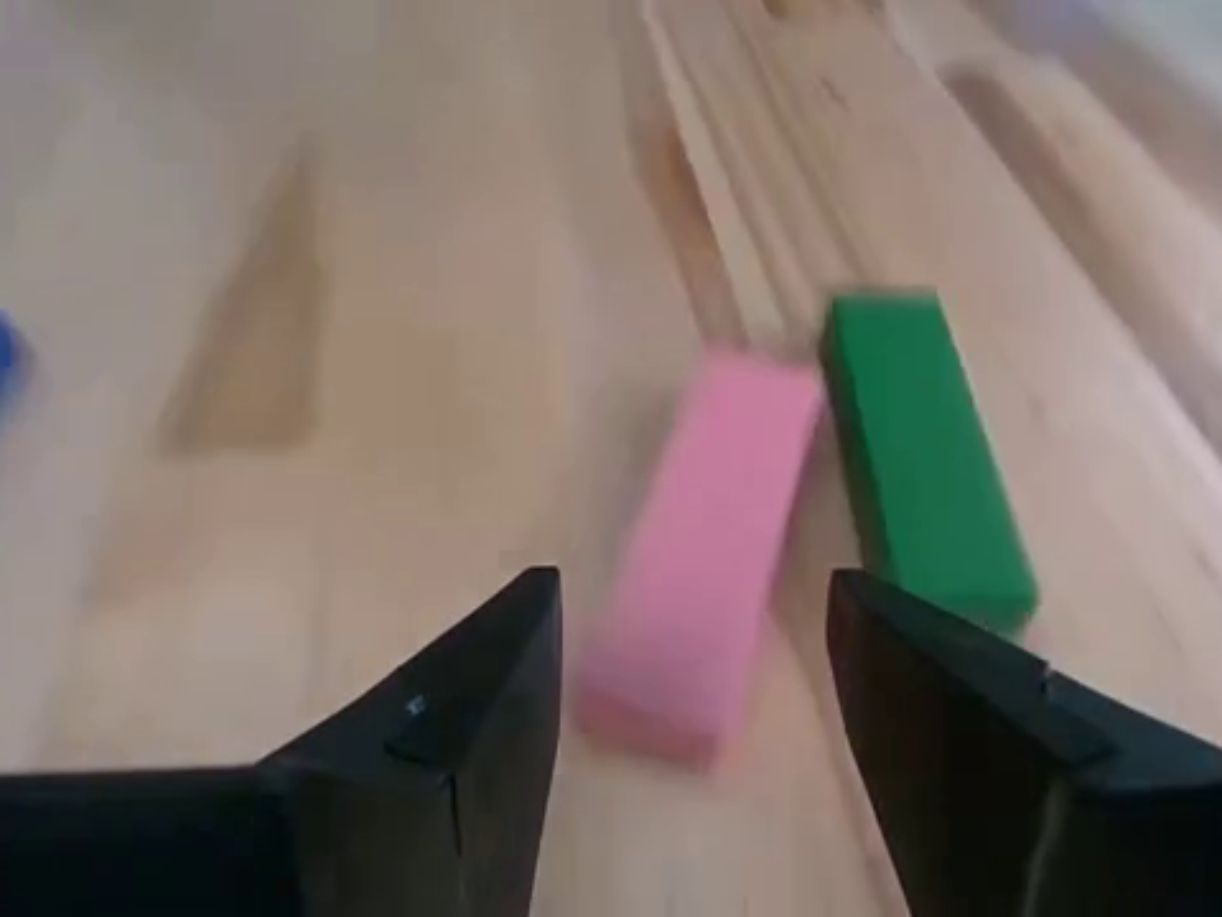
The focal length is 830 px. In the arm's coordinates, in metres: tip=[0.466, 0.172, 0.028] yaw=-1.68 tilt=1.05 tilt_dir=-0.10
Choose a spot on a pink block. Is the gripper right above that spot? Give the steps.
Pink block: at (701, 551)
Where the gripper would land: (711, 667)
Gap right in the image ≈ -0.001 m
Gap up in the image ≈ 0.019 m
Image right, in the arm's axes = (cos(yaw), sin(yaw)) = (cos(-1.68), sin(-1.68)) = (-0.109, -0.994)
Image up, in the arm's axes = (-sin(yaw), cos(yaw)) = (0.994, -0.109)
Move = gap right · image right + gap up · image up = -0.001 · (-0.109, -0.994) + 0.019 · (0.994, -0.109) = (0.019, -0.001) m
Target = tip + move = (0.466, 0.172) + (0.019, -0.001) = (0.485, 0.171) m
Distance to move = √(0.019² + (-0.001)²) = 0.019 m
Lined up (within 0.02 m)? 0.019 < 0.02, so yes
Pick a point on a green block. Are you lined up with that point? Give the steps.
Green block: at (922, 452)
Where the gripper would land: (711, 667)
Gap right in the image ≈ 0.040 m
Gap up in the image ≈ 0.042 m
Image right, in the arm's axes = (cos(yaw), sin(yaw)) = (cos(-1.68), sin(-1.68)) = (-0.109, -0.994)
Image up, in the arm's axes = (-sin(yaw), cos(yaw)) = (0.994, -0.109)
Move = gap right · image right + gap up · image up = 0.040 · (-0.109, -0.994) + 0.042 · (0.994, -0.109) = (0.037, -0.044) m
Target = tip + move = (0.466, 0.172) + (0.037, -0.044) = (0.503, 0.128) m
Distance to move = √(0.037² + (-0.044)²) = 0.057 m
Lined up (within 0.02 m)? 0.057 ≥ 0.02, so no
